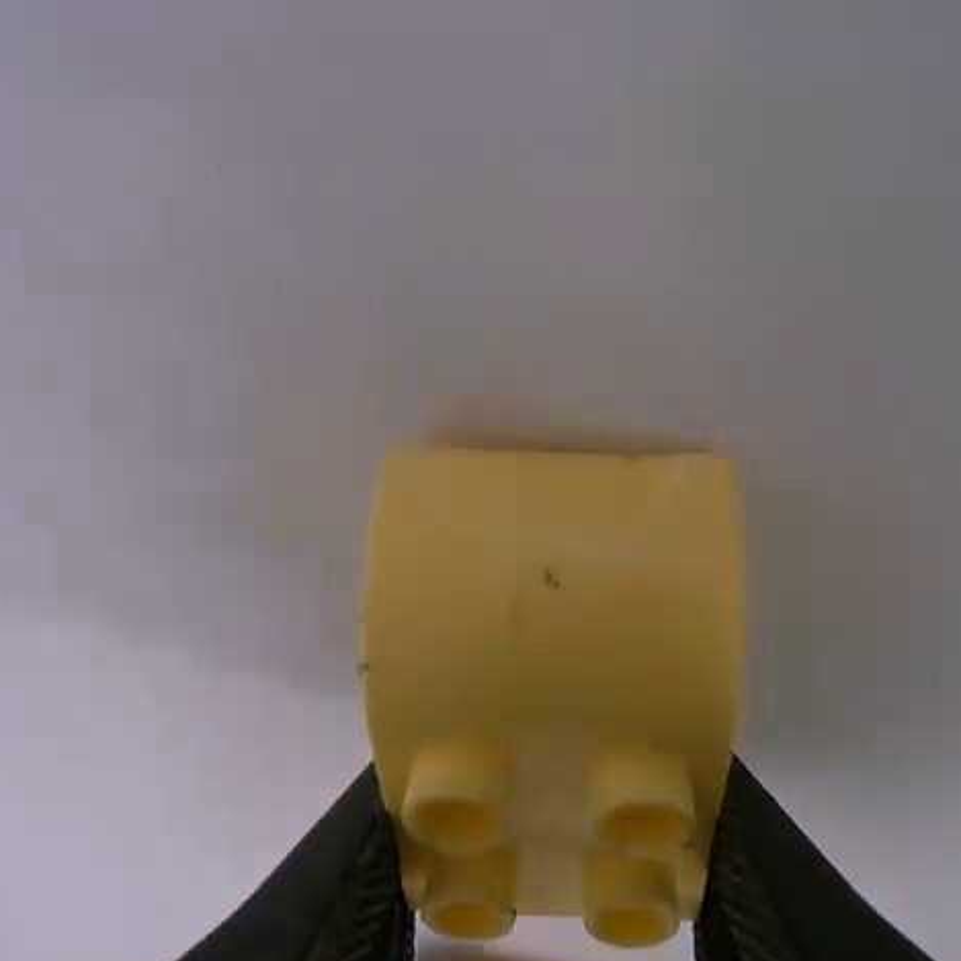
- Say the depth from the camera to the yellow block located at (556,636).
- 2.7in from the camera.
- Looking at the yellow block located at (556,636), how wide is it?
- roughly 1.3in
